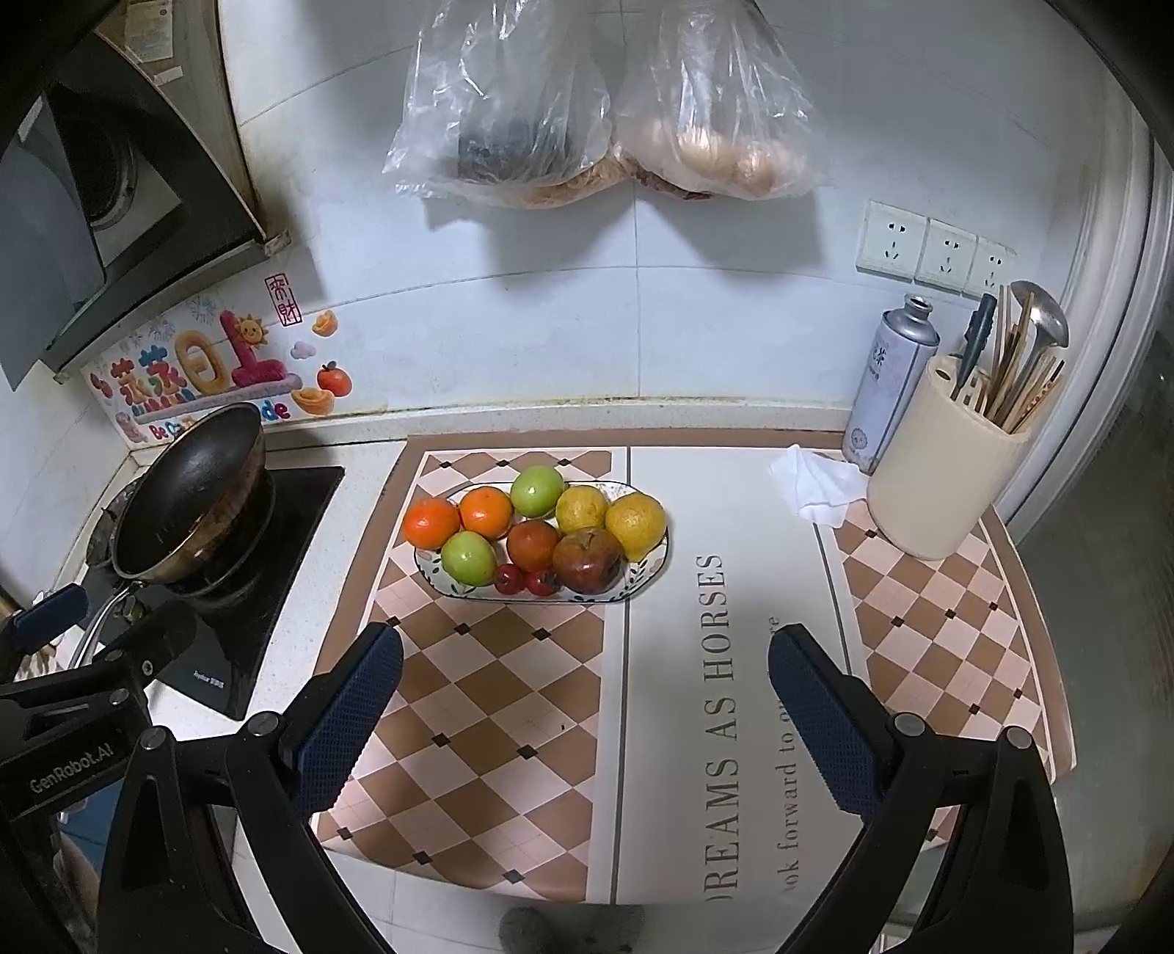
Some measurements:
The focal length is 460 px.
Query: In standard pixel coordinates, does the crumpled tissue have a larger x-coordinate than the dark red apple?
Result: yes
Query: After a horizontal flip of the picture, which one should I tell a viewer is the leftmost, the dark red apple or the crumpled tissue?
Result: the crumpled tissue
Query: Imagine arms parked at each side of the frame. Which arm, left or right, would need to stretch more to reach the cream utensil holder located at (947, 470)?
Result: left
